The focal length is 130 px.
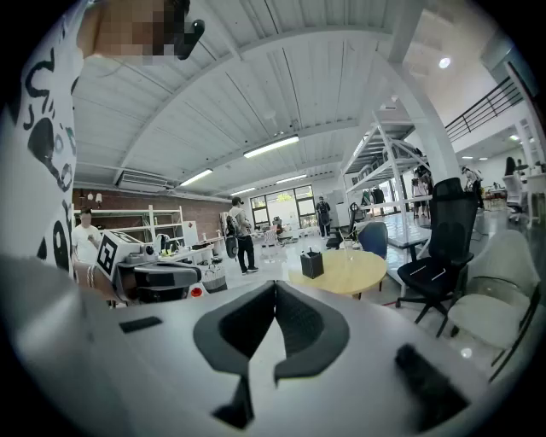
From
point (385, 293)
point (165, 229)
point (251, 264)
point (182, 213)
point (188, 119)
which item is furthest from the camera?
point (182, 213)

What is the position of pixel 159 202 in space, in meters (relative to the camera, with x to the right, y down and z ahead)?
(-3.968, -0.526, 3.553)

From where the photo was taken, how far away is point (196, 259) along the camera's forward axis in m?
4.001

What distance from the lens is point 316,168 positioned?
4.839 m

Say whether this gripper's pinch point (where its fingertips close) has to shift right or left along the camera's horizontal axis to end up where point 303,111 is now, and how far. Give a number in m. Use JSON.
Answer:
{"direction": "right", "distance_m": 0.543}

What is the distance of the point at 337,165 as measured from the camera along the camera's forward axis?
4.697m

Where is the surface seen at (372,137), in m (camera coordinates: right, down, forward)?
(1.229, -1.009, 1.239)

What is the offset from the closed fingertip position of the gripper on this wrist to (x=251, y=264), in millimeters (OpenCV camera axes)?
(-549, 1045, 2840)

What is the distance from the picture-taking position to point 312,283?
59.7cm

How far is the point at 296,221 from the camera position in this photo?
508.6 cm

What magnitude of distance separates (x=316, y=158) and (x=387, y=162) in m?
3.540

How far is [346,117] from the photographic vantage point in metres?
2.141

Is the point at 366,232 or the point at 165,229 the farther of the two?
the point at 165,229

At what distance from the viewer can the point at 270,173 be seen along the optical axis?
4.738m

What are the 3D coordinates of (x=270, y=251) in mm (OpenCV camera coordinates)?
(-154, 1109, 4209)

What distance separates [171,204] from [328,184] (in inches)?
241.88

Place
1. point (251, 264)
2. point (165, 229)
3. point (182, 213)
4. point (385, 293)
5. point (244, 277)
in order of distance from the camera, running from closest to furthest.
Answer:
point (385, 293)
point (244, 277)
point (251, 264)
point (165, 229)
point (182, 213)

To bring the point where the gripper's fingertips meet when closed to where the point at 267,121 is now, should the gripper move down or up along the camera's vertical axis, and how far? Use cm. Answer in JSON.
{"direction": "up", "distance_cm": 193.2}

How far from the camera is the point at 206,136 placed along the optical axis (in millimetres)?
2179

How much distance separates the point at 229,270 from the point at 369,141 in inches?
153.74

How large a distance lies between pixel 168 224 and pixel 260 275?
315.3cm

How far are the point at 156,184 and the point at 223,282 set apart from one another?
11.232 feet

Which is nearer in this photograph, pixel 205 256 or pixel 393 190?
pixel 205 256

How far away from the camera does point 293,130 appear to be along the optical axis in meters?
2.541

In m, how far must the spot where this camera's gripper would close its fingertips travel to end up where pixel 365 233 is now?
1.864

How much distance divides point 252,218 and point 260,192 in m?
1.223
